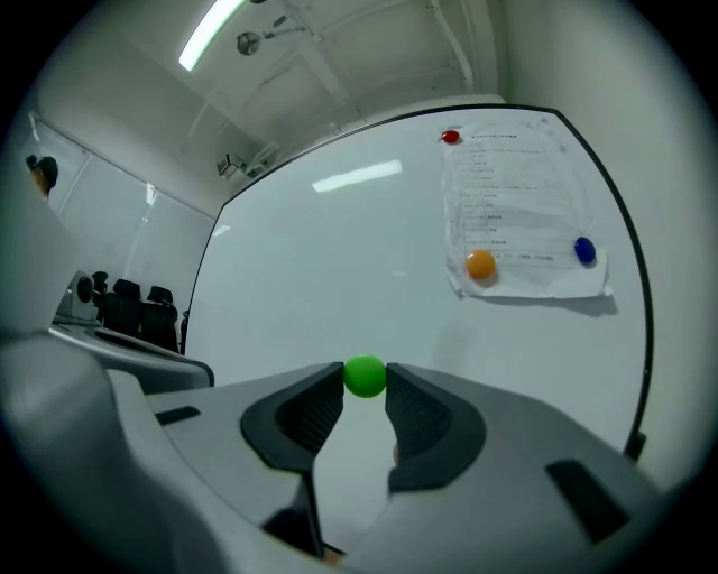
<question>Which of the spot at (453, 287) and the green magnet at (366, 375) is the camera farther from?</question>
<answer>The spot at (453, 287).</answer>
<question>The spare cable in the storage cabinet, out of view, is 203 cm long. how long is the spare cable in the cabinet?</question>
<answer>The spare cable is 203 cm long.</answer>
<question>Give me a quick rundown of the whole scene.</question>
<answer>A two-jawed gripper is holding a small round green object in front of a whiteboard. A printed sheet is pinned to the right side of the board with round colored magnets. Some black chairs are visible off to the left, and there's a lit strip light on the ceiling.</answer>
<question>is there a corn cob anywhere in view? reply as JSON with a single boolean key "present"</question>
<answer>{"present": false}</answer>
